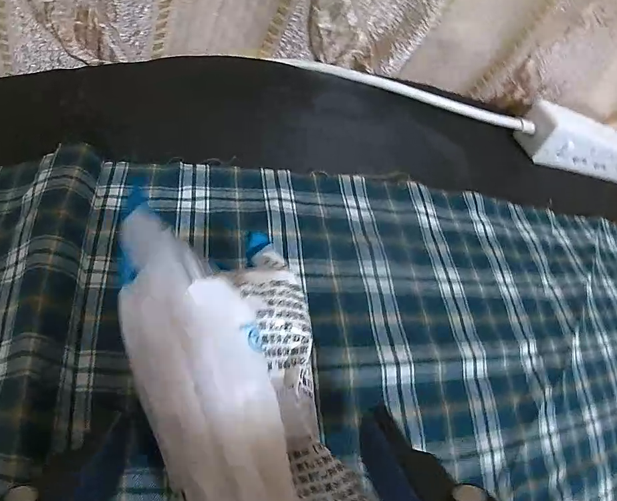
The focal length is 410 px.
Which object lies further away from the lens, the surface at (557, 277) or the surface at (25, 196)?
surface at (557, 277)
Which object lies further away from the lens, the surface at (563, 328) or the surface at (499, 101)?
surface at (499, 101)
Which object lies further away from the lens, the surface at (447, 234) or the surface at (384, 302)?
surface at (447, 234)
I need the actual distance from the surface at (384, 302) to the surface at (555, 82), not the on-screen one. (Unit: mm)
265
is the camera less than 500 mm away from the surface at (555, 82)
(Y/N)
Y.
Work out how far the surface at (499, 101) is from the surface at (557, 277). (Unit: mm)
159
